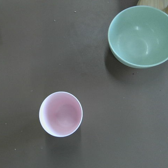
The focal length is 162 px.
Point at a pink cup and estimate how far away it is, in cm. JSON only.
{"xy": [61, 113], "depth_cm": 35.7}
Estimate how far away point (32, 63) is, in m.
0.395
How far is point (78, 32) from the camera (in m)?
0.398
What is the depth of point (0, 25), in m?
0.431
